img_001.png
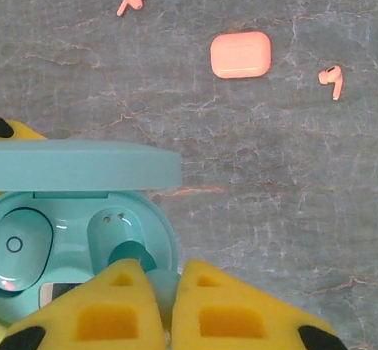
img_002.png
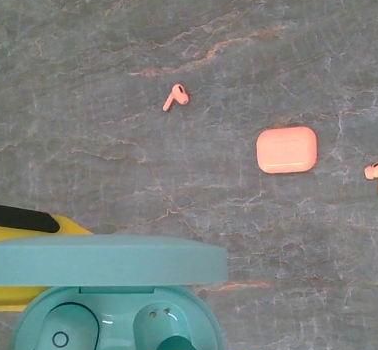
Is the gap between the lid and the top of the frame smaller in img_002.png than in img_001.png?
no
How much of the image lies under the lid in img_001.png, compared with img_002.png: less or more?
more
